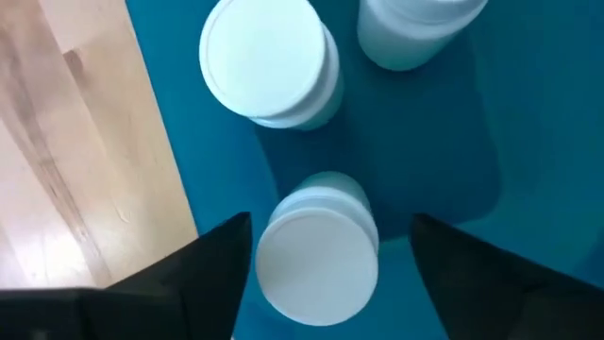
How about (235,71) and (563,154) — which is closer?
(235,71)

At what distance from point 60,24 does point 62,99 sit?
0.042m

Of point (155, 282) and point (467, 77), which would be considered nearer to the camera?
point (155, 282)

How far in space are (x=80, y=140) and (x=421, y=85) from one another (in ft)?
0.629

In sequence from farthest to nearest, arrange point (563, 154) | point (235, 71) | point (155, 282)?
point (563, 154), point (235, 71), point (155, 282)

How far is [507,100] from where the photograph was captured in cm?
14.4

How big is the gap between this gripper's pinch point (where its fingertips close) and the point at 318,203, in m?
0.018

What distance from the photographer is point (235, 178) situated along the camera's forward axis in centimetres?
16.7

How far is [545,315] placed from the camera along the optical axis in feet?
0.178

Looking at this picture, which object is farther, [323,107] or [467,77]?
[467,77]

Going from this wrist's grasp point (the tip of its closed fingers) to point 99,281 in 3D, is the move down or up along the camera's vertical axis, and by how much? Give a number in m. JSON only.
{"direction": "down", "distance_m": 0.048}

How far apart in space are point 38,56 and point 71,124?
0.043 metres

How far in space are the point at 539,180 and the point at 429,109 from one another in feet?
0.204

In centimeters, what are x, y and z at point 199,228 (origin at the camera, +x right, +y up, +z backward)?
(-5.9, -3.1, -17.2)

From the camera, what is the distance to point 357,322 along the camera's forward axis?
16.4 centimetres

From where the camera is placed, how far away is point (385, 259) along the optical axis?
158 mm

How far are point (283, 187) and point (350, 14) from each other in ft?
0.305

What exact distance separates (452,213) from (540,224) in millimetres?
40

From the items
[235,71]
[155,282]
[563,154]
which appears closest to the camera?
[155,282]

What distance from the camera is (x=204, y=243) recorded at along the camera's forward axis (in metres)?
0.080

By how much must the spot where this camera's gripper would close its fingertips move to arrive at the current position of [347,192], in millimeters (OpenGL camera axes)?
(6, 12, -4)

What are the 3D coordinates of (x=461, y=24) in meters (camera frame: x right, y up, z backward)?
(0.048, 0.045, -0.092)

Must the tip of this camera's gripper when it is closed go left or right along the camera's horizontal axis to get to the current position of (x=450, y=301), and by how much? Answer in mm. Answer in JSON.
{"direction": "right", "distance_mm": 30}

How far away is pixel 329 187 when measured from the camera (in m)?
0.110

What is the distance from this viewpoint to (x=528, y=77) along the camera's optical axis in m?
0.141

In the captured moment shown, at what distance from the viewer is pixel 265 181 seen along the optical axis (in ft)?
0.540

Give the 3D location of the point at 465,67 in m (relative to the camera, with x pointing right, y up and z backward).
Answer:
(0.077, 0.050, -0.145)
